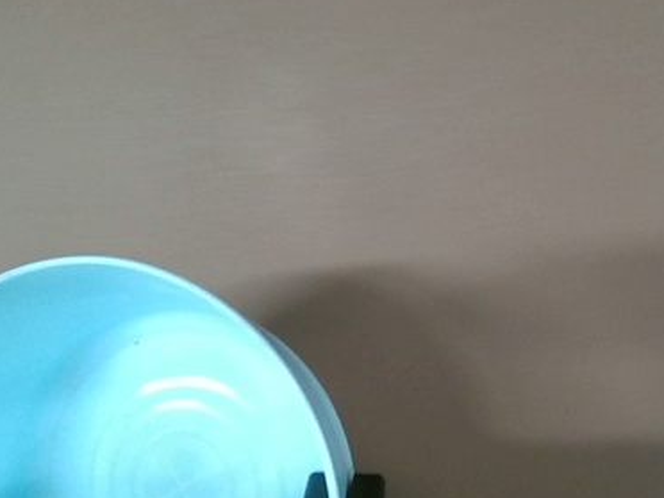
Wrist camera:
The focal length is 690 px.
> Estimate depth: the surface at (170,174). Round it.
23 cm.
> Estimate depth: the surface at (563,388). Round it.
20 cm.
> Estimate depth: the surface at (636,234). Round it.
19 cm.
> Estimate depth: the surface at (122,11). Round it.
24 cm.
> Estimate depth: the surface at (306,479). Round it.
17 cm.
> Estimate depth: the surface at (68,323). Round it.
17 cm.
